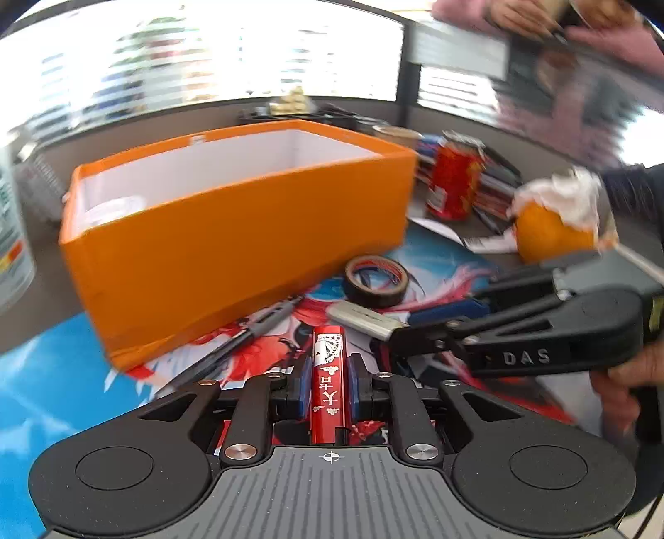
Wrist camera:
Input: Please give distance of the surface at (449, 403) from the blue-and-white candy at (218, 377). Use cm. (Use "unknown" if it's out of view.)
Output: unknown
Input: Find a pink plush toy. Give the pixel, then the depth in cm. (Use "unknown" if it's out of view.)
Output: unknown
